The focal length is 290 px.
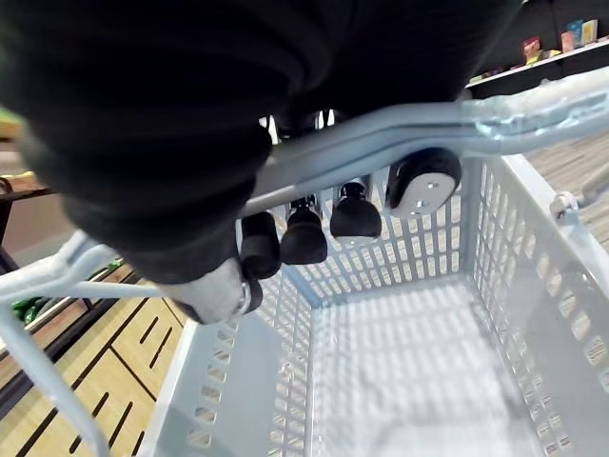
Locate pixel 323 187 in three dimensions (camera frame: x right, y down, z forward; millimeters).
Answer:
(7, -14, 79)

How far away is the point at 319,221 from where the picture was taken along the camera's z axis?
0.394 ft

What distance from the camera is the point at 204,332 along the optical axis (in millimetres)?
220

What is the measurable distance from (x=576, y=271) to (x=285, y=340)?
261 millimetres

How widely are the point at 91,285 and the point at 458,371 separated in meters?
0.325

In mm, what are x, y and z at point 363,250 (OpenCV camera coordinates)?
(81, 13, 348)

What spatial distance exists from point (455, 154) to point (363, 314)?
0.319 m

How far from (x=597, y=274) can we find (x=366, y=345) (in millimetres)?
255

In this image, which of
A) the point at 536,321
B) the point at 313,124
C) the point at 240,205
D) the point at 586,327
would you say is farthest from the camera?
the point at 536,321

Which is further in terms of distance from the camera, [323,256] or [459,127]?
[323,256]

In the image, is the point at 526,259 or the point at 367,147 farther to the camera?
the point at 526,259

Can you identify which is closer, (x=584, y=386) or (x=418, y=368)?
(x=584, y=386)

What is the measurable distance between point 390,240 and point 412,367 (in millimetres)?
140

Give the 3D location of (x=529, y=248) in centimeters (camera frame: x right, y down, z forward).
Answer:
(14.0, 0.6, 17.2)

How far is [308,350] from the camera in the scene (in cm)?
36.3

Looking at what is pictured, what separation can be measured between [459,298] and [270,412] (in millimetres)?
239

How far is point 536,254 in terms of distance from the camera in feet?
0.542

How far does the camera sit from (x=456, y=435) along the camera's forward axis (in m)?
0.259

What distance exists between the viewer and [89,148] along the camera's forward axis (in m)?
0.044

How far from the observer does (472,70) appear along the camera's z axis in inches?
2.54

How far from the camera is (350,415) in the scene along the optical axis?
30.7cm

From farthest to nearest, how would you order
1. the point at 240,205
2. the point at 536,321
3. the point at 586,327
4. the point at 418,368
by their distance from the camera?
the point at 418,368 > the point at 536,321 > the point at 586,327 > the point at 240,205

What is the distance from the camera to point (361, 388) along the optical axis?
319mm
